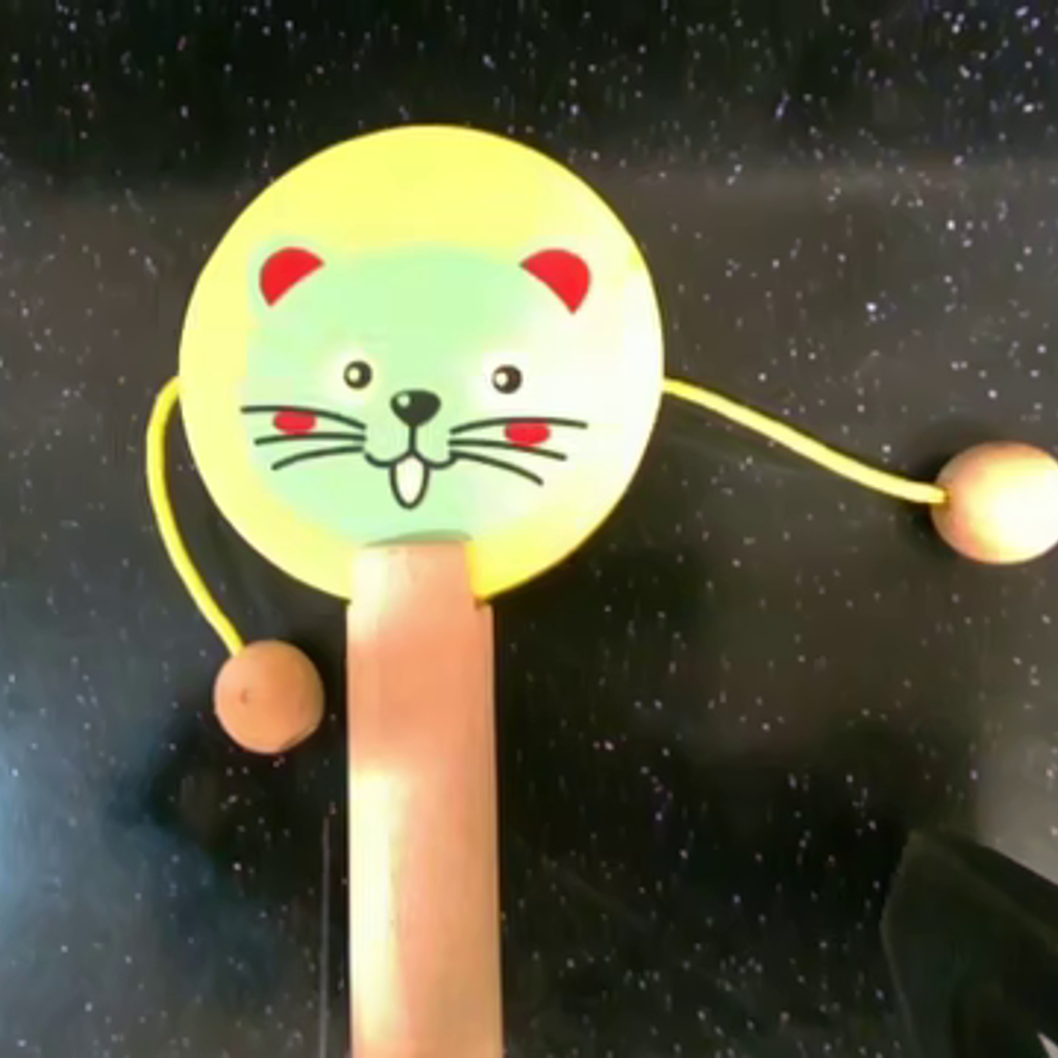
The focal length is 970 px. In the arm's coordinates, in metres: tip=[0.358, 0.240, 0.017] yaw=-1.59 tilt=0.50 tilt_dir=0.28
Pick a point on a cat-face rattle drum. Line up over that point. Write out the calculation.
Cat-face rattle drum: pixel (418, 392)
Going straight down, the gripper lands at: (432, 833)
Gap right in the image ≈ -0.001 m
Gap up in the image ≈ 0.045 m
Image right, in the arm's axes = (cos(yaw), sin(yaw)) = (cos(-1.59), sin(-1.59)) = (-0.019, -1.000)
Image up, in the arm's axes = (-sin(yaw), cos(yaw)) = (1.000, -0.019)
Move = gap right · image right + gap up · image up = -0.001 · (-0.019, -1.000) + 0.045 · (1.000, -0.019) = (0.045, 0.000) m
Goal = tip + move = (0.358, 0.240) + (0.045, 0.000) = (0.403, 0.240) m
Distance to move = √(0.045² + 0.000²) = 0.045 m
Lined up before moving (within 0.02 m)? 0.045 ≥ 0.02, so no
